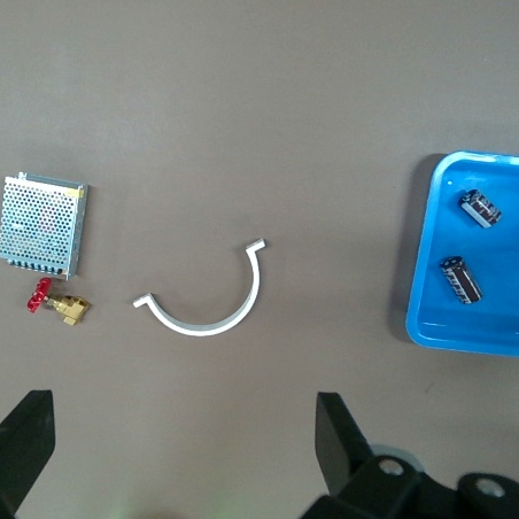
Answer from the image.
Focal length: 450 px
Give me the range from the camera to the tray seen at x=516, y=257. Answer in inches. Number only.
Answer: 23.9
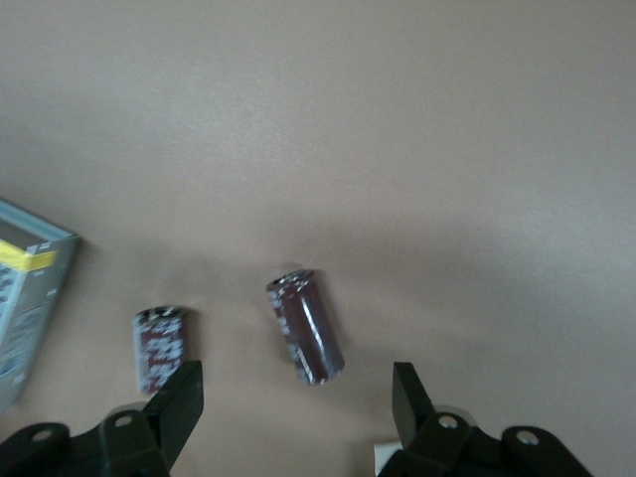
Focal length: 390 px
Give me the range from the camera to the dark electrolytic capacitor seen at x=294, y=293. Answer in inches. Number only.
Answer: 8.7
